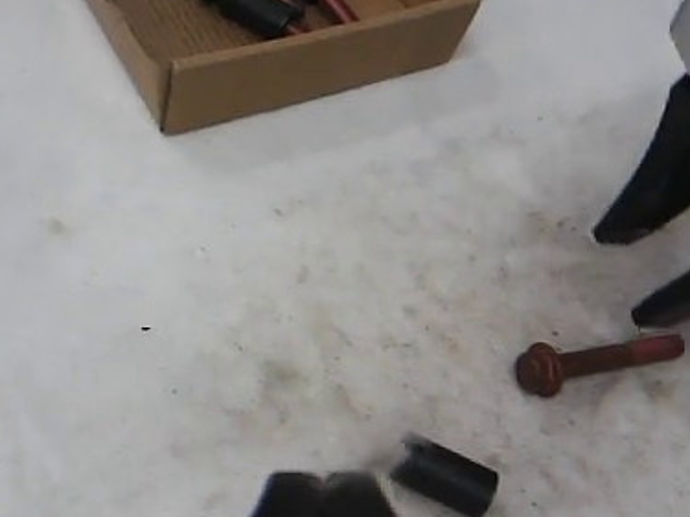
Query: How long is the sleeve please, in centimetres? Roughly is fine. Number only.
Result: 3
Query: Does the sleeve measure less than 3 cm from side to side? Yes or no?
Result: Yes
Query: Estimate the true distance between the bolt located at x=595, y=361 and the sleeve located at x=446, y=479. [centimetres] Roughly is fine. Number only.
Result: 8
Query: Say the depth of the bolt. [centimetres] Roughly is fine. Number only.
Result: 35
